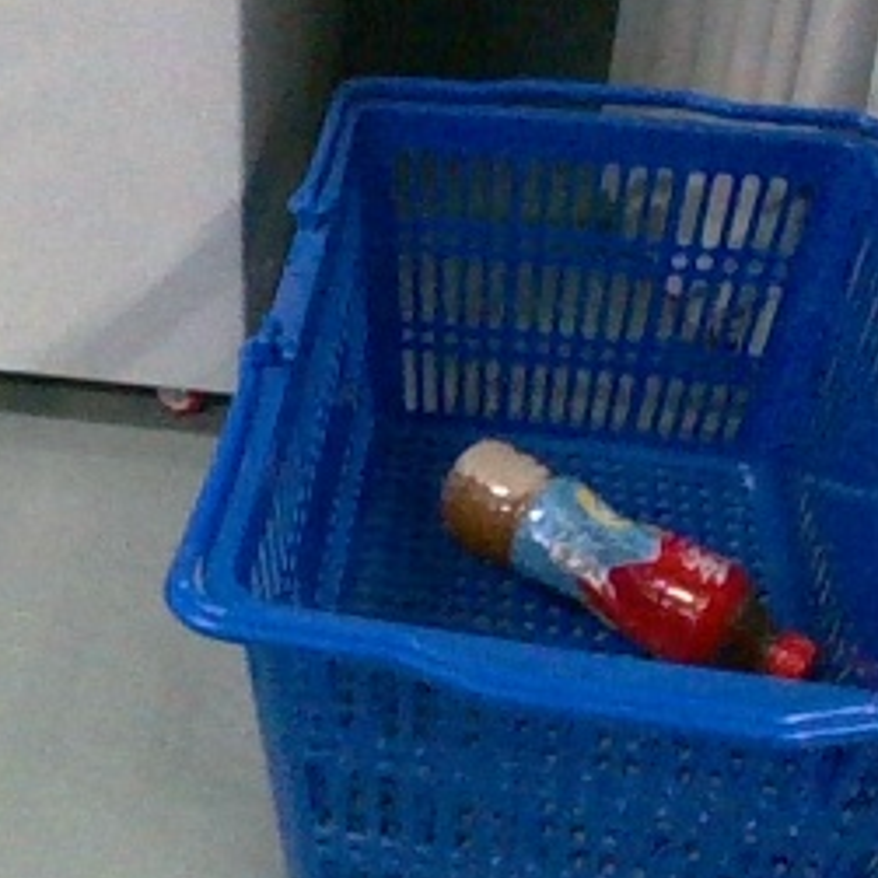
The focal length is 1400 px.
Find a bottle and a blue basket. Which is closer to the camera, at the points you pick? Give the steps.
Bottle: pixel (680, 599), depth ≈ 69.6 cm
Blue basket: pixel (687, 299), depth ≈ 82.4 cm
Comparison: 69.6 < 82.4
Closer to the camera: bottle
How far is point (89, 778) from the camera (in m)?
0.72
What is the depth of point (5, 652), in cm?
78.0
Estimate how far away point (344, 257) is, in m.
0.76
